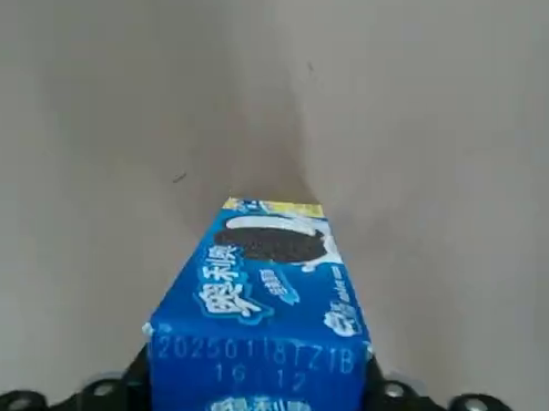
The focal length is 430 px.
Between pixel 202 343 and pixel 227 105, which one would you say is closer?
pixel 202 343

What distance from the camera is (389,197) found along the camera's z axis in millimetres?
270

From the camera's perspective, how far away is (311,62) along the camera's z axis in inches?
9.96

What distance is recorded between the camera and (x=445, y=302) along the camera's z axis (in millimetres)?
284

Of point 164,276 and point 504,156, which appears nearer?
point 504,156

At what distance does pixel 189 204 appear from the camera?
277mm

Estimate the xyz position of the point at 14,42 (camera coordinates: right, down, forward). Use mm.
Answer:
(-154, -97, 258)

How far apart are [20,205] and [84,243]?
1.86 inches

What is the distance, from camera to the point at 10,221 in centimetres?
28.5

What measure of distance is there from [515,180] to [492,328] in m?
0.10

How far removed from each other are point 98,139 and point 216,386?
0.20 meters

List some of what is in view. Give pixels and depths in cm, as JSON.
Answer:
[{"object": "blue cookie packet", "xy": [263, 312], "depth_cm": 12.0}]

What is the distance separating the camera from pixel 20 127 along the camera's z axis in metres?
0.27

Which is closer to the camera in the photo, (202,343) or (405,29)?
(202,343)

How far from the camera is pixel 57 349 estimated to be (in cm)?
30.5

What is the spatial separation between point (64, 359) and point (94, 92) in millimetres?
188

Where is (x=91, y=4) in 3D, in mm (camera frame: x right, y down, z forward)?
(-106, -117, 251)

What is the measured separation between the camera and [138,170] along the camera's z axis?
27.3 cm
